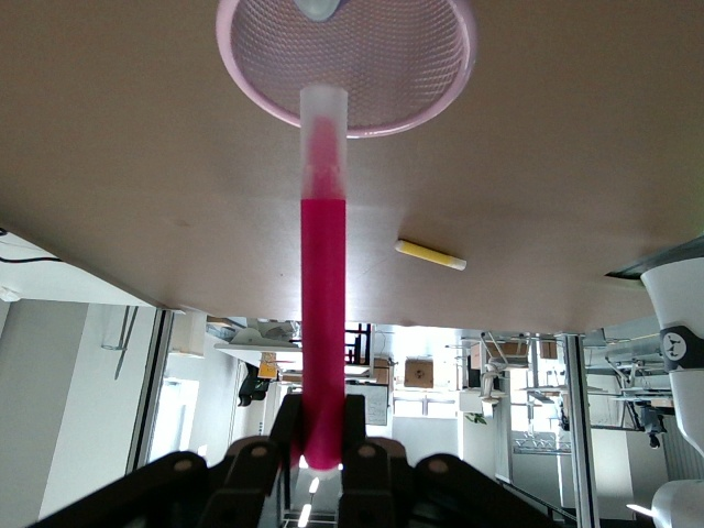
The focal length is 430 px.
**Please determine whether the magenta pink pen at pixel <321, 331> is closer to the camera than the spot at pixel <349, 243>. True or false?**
True

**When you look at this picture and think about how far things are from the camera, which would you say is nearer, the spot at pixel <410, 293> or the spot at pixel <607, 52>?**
The spot at pixel <607, 52>

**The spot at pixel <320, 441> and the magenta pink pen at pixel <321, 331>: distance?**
Roughly 0.036 metres

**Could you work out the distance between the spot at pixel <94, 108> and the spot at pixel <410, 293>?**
Roughly 0.651 metres

